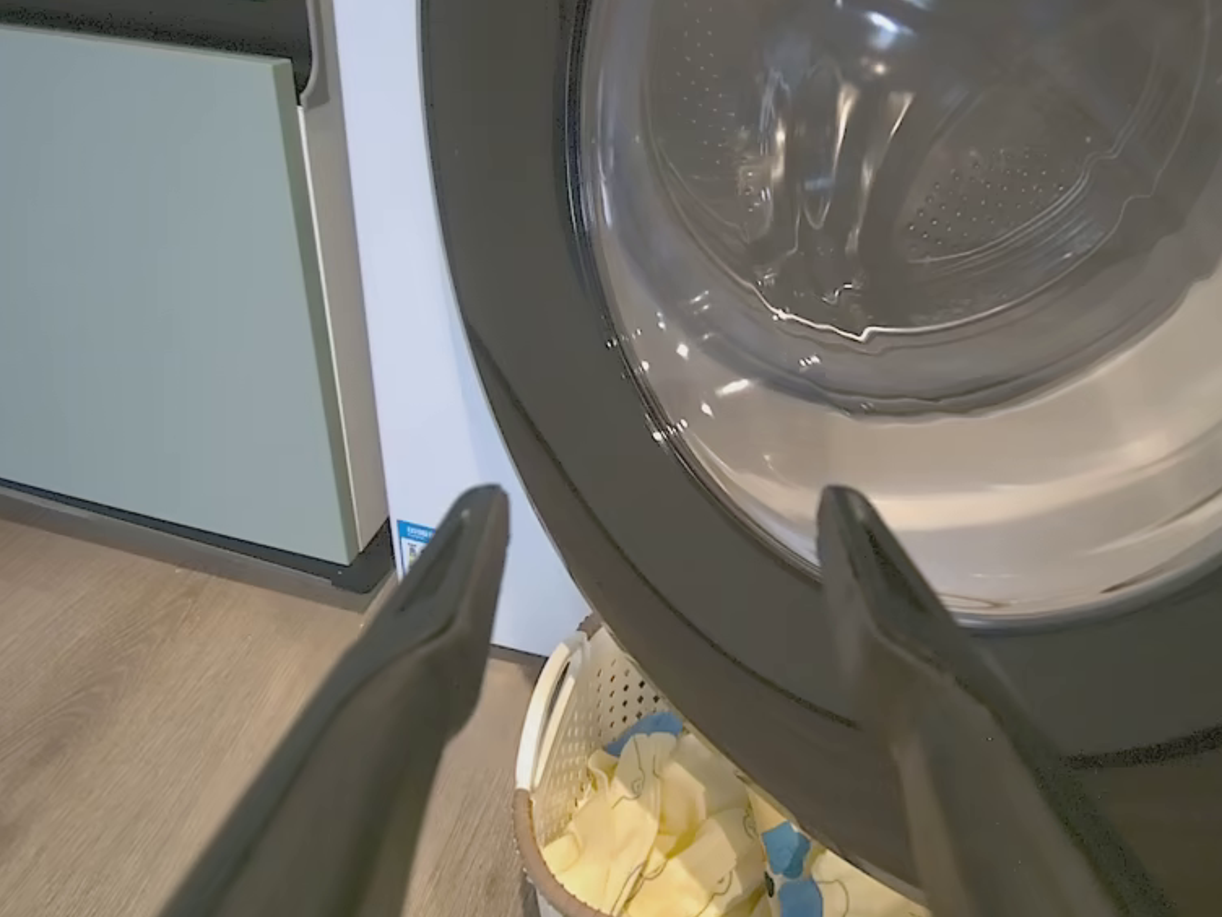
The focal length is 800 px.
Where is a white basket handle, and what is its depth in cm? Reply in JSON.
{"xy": [564, 657], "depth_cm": 49.3}
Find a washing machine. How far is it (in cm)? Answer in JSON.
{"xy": [1063, 186], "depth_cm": 38.2}
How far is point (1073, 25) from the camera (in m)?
0.345
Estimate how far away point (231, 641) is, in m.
0.683
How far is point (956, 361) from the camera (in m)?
0.447
